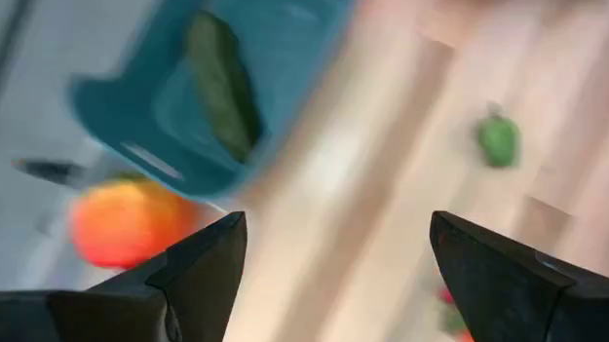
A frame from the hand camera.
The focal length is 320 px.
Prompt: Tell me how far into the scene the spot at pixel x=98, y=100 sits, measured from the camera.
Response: 23.0 centimetres

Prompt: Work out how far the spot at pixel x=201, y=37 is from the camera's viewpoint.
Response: 24.8 centimetres

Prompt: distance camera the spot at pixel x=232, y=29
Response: 27.9 centimetres

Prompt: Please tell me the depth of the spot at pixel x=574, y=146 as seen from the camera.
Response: 23.7 centimetres

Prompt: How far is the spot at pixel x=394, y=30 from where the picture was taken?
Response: 26.1 centimetres

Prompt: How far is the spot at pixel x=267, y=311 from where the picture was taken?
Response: 26.7 centimetres

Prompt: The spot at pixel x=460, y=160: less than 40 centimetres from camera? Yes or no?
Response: Yes

